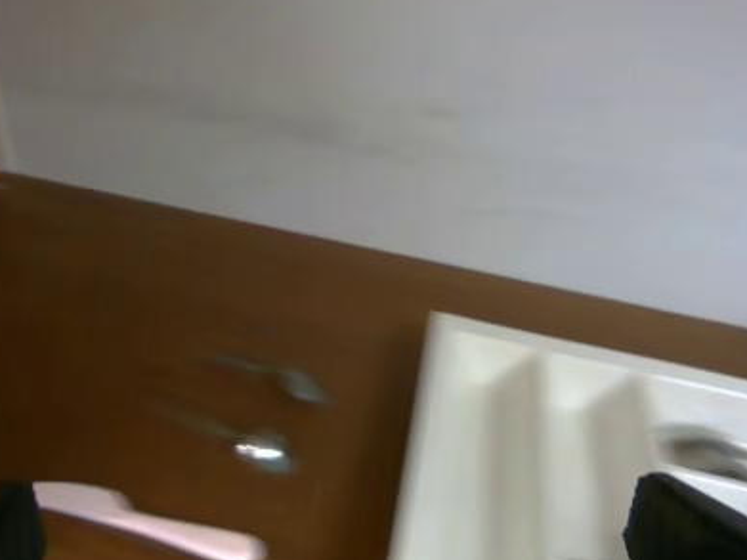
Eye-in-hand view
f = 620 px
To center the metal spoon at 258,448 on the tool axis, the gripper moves 6.1 cm left and 24.0 cm down.
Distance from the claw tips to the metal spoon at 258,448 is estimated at 38.6 cm.
